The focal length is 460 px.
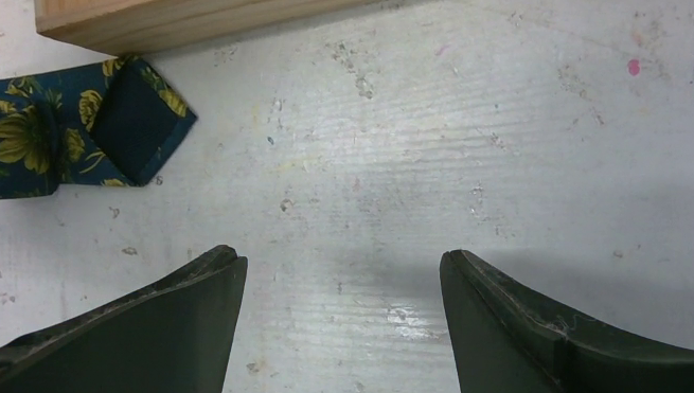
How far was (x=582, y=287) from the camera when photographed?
167 millimetres

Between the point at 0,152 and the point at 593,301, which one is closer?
the point at 593,301

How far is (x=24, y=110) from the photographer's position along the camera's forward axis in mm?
245

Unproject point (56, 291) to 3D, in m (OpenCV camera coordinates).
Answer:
(-0.176, 0.058, 0.278)

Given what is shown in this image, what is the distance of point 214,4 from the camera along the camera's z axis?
0.611ft

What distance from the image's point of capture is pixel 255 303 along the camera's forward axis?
0.222 meters

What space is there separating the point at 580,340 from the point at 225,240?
0.184 metres

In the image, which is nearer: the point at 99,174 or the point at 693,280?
the point at 693,280

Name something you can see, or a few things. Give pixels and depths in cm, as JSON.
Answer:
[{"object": "counter", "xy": [497, 157], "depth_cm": 17.7}]

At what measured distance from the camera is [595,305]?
165mm

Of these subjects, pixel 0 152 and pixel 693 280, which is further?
pixel 0 152

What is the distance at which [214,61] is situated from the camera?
22.7 centimetres

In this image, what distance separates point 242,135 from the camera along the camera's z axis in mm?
222

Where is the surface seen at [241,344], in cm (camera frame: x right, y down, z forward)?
(-5.2, 7.3, 22.6)

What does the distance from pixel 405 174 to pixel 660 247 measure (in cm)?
9.5

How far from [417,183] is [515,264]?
4.9 centimetres

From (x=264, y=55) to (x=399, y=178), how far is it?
88 millimetres

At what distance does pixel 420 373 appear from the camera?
19.1cm
